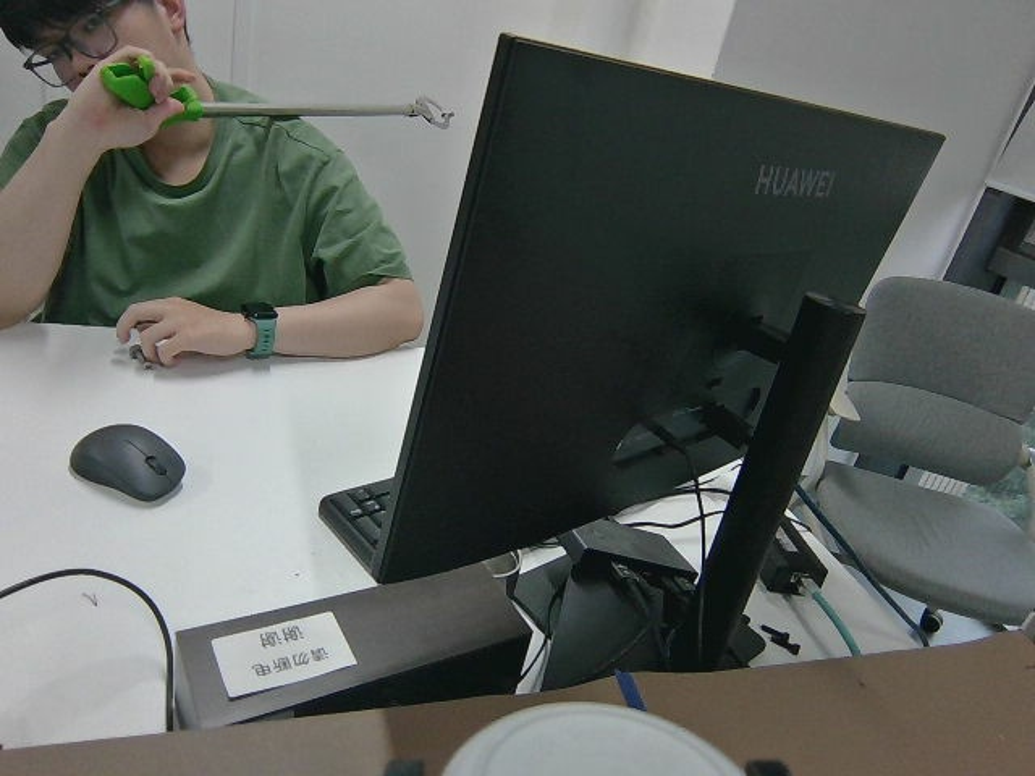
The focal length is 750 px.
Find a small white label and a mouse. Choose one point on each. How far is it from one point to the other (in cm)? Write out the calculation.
Small white label: at (296, 650), depth ≈ 47.8 cm
Mouse: at (123, 456), depth ≈ 67.6 cm
Gap in the image plane ≈ 24.0 cm
Depth gap = 67.6 - 47.8 = 19.8 cm
Total distance = √(gap in the image plane² + depth gap²) = √(24.0² + 19.8²) = 31.1 cm
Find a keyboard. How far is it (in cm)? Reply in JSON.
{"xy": [353, 513], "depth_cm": 69.2}
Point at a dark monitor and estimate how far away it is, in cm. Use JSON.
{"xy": [652, 217], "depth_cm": 41.8}
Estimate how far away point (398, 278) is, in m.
1.044
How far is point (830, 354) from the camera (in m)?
0.489
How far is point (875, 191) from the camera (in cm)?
60.5
